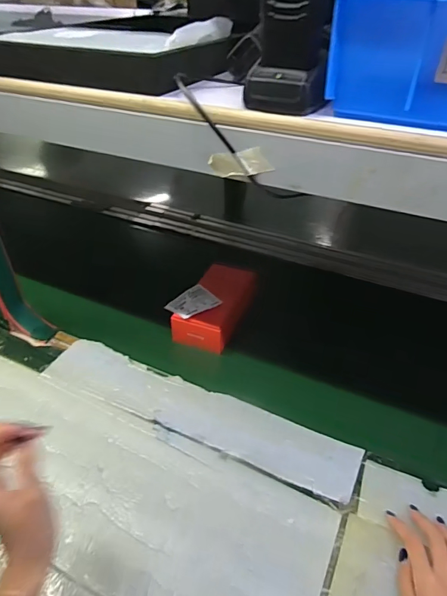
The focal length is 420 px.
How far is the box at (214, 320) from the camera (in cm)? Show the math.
Endpoints: (233, 267), (189, 346)
True size ≈ 16.6 cm
Apparent size = √((233 − 189)² + (346 − 267)²) = 90 px
Depth = focal length × true size / apparent size = 420 × 16.6 / 90 = 77.5 cm
